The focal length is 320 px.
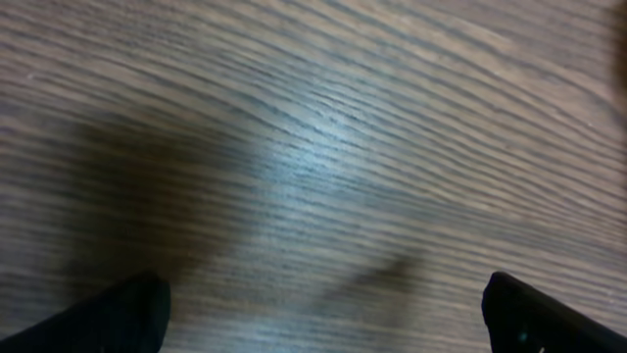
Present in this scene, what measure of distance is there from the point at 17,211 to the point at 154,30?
66mm

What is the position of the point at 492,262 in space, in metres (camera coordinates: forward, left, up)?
(0.133, -0.074, -0.036)

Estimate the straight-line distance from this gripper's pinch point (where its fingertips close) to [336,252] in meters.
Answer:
0.022

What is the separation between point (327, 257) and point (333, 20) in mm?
85

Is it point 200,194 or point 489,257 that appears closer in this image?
point 200,194

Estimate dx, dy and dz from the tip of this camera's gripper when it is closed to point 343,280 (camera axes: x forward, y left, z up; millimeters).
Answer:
(20, -11, -4)

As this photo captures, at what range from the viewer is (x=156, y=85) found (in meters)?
0.099

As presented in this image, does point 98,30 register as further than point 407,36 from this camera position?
No

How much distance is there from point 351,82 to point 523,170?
0.086 metres

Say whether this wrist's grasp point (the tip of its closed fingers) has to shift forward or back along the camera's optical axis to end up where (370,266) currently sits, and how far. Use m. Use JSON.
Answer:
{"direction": "forward", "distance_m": 0.023}

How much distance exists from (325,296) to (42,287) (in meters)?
0.087

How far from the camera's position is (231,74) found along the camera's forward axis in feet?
0.344

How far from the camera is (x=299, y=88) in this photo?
0.364ft

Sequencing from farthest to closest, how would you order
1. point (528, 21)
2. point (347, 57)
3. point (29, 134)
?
point (528, 21), point (347, 57), point (29, 134)

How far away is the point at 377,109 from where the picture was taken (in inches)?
4.67

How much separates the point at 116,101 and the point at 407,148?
10.0 centimetres

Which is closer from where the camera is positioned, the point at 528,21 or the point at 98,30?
the point at 98,30

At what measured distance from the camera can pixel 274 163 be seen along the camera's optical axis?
0.109 meters

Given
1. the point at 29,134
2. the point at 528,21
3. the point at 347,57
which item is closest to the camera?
the point at 29,134

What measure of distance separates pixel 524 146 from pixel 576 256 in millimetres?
58

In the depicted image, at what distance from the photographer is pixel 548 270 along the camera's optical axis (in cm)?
14.0

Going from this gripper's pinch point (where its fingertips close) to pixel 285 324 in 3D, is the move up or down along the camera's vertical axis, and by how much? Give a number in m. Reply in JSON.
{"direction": "down", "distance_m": 0.017}

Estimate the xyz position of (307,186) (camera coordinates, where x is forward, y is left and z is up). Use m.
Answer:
(0.112, 0.003, -0.003)

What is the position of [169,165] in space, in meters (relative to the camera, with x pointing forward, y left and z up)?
(0.100, 0.046, 0.004)

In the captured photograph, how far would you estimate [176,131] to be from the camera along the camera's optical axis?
0.101 metres

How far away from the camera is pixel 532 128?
138 millimetres

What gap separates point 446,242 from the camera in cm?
12.7
